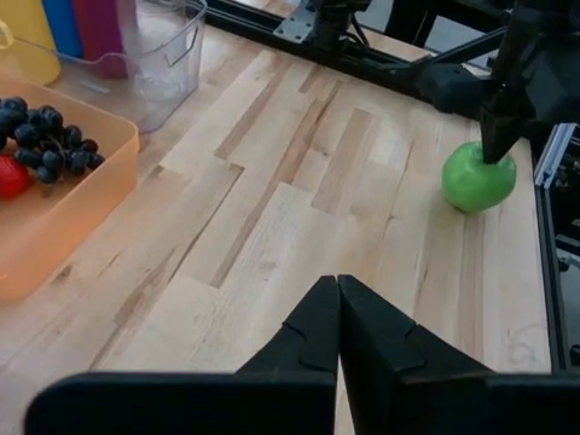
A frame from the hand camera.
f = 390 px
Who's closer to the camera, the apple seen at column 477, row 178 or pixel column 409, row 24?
The apple seen at column 477, row 178
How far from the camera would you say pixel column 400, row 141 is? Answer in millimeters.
547mm
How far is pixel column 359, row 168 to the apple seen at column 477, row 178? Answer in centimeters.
14.0cm
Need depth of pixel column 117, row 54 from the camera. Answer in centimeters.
48.0cm
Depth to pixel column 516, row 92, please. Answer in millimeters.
354mm
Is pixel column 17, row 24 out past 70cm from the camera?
No
